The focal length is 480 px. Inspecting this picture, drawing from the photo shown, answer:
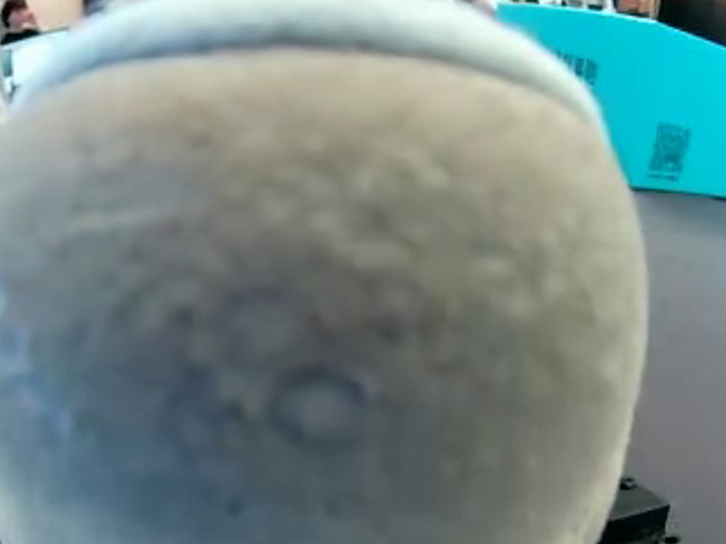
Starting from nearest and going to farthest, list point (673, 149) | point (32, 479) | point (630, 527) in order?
point (32, 479) < point (630, 527) < point (673, 149)

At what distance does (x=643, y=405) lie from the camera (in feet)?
0.504

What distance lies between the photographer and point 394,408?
0.038 metres

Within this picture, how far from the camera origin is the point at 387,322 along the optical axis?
0.126ft

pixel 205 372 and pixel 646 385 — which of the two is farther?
pixel 646 385

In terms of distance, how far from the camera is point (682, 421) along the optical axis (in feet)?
0.476

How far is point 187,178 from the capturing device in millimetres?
37

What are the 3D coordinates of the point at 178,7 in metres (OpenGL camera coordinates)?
(-0.019, 0.029, -0.042)

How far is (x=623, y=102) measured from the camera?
33.9cm

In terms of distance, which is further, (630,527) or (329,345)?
(630,527)

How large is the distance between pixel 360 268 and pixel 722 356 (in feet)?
0.737

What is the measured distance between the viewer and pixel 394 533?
0.039 meters

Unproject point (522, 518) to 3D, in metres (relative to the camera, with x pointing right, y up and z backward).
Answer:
(0.017, -0.025, -0.042)

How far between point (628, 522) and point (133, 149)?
89mm

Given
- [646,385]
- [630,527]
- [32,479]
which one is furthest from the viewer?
[646,385]

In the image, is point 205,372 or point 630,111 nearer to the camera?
point 205,372

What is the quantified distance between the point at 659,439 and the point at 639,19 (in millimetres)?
323

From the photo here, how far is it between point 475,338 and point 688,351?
201 mm

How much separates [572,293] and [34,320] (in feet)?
0.163

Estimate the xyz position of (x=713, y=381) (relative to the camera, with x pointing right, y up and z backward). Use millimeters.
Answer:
(156, -46, -163)

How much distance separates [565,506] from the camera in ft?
0.145

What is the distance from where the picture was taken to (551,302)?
41mm
